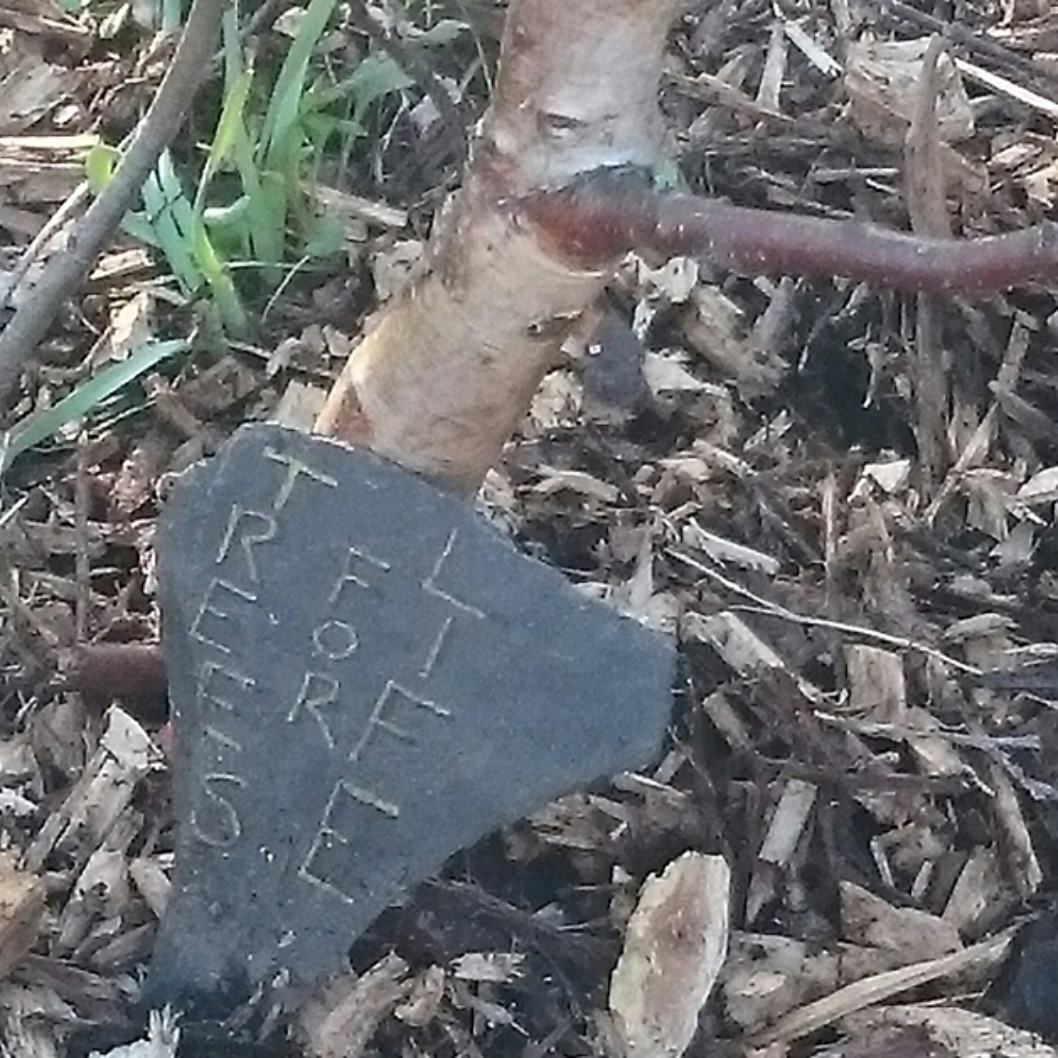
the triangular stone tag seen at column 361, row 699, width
About 12.5 cm
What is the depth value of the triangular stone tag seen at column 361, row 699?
About 62.7 cm
